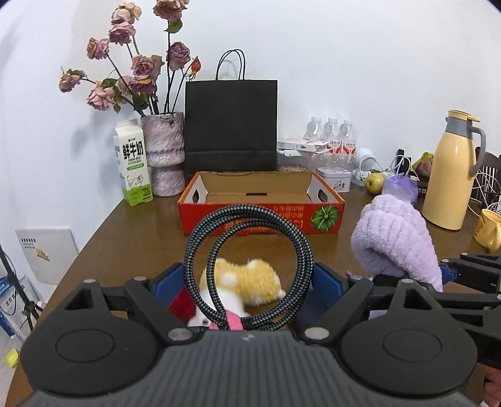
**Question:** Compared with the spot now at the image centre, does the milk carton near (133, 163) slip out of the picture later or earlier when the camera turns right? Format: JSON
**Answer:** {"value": "earlier"}

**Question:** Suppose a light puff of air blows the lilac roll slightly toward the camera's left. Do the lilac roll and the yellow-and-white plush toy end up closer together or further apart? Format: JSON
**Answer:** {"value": "closer together"}

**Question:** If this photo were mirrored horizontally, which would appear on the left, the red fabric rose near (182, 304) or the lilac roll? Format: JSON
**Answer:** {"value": "the lilac roll"}

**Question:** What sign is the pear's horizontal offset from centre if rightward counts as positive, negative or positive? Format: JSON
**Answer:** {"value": "positive"}

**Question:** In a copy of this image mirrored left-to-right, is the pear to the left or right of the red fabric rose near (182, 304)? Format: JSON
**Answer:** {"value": "left"}

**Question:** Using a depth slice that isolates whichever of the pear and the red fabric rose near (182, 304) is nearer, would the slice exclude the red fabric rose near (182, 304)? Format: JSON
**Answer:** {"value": "no"}

